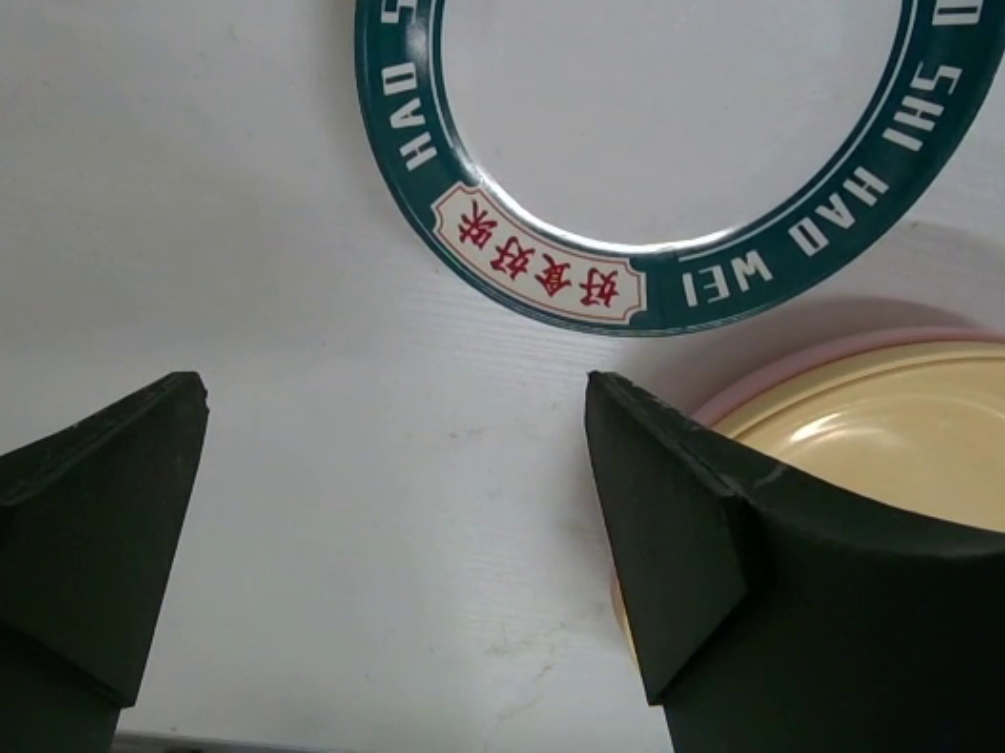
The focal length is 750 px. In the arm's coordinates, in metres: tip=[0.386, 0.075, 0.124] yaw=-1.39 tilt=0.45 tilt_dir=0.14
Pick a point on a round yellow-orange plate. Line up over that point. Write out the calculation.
Round yellow-orange plate: pixel (901, 448)
Spot straight below the gripper: (394, 217)
Offset right in the picture ~ 0.185 m
Offset up in the picture ~ -0.086 m
Picture right, in the arm's axes = (cos(yaw), sin(yaw)) = (cos(-1.39), sin(-1.39)) = (0.180, -0.984)
Picture up, in the arm's axes = (-sin(yaw), cos(yaw)) = (0.984, 0.180)
Move = offset right * picture right + offset up * picture up = 0.185 * (0.180, -0.984) + (-0.086) * (0.984, 0.180) = (-0.051, -0.198) m
New position = tip + move = (0.386, 0.075) + (-0.051, -0.198) = (0.335, -0.123) m
Length of the move = sqrt((-0.051)**2 + (-0.198)**2) = 0.204 m
Lined up to begin with (within 0.02 m)? 0.204 >= 0.02, so no
